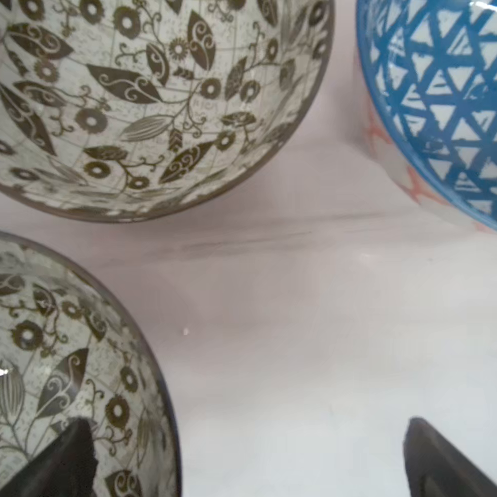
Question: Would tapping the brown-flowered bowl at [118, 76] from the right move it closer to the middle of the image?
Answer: no

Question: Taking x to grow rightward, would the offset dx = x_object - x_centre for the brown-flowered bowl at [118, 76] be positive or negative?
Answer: negative

